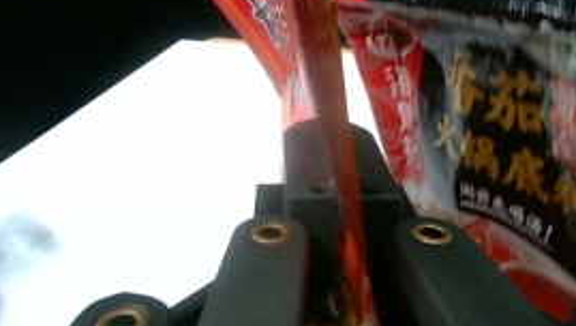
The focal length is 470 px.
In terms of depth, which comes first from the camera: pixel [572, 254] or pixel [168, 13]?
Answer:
pixel [572, 254]
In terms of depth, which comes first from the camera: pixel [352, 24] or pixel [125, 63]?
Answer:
pixel [352, 24]
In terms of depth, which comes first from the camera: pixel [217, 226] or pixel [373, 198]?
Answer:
pixel [373, 198]
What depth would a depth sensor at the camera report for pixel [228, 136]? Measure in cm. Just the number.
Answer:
51.0
